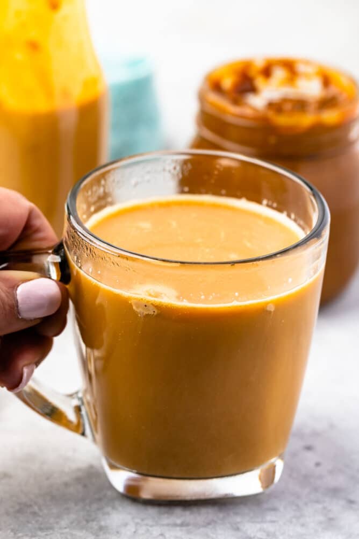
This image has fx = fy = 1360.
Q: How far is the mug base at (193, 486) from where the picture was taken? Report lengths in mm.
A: 464 millimetres
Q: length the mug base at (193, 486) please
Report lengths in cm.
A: 5.7 centimetres
